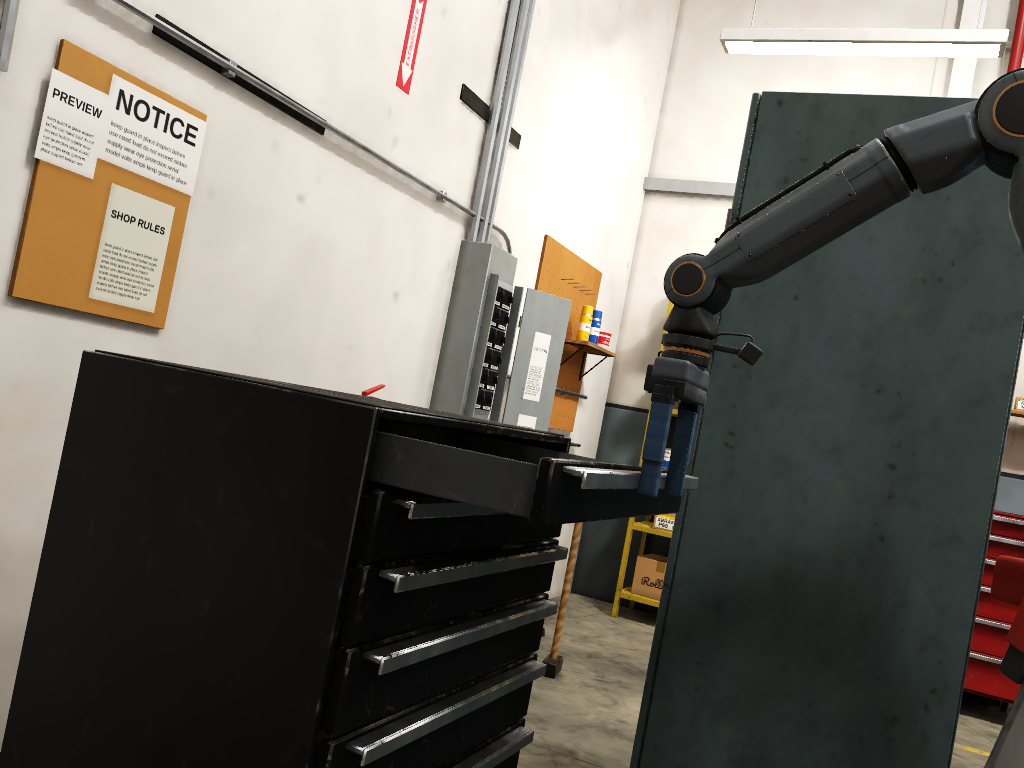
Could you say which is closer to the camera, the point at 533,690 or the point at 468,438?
the point at 468,438

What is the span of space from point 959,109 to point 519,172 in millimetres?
3312

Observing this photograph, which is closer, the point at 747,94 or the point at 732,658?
the point at 732,658

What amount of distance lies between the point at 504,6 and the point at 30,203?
2438 mm

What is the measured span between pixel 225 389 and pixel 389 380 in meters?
2.43

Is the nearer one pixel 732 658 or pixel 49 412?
pixel 732 658

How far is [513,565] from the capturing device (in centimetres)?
137.1

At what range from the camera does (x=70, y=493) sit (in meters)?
1.21

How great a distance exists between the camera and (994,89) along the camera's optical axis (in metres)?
1.06

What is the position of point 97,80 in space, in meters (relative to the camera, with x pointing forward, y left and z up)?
(2.156, 0.955, 0.699)

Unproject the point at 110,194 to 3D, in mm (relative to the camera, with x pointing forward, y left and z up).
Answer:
(2236, 960, 453)

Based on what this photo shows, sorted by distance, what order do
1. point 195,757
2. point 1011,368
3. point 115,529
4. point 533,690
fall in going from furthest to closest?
point 533,690, point 1011,368, point 115,529, point 195,757

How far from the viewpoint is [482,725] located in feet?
4.71

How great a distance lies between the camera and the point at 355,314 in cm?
328.1

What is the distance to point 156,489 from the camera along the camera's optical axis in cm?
115.8

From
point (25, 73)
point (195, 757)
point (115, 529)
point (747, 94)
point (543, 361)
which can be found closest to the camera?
point (195, 757)

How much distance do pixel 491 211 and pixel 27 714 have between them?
3.11m

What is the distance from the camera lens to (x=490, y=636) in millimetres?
1335

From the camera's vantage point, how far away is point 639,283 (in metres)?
6.00

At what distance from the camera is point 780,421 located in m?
1.70

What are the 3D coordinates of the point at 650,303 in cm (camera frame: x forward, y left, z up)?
(595.5, -88.2, 51.3)

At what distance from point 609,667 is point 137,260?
2.84 m

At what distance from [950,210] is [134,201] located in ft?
6.00
